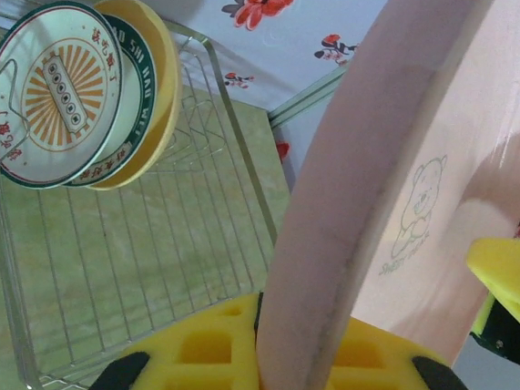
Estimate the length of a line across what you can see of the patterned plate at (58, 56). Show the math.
Real size: about 17.9 cm
Edges: (53, 3), (53, 186)
Size in the image = 186 - 3 = 183 px
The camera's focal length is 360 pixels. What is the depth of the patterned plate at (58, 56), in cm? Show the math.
Distance = focal length * real size / size in the image = 360 * 17.9 / 183 = 35.2 cm
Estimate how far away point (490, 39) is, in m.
0.111
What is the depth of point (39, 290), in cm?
35.7
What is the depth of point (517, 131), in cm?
16.6
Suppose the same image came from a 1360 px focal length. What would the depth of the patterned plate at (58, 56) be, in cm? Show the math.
Distance = focal length * real size / size in the image = 1360 * 17.9 / 183 = 133.0 cm
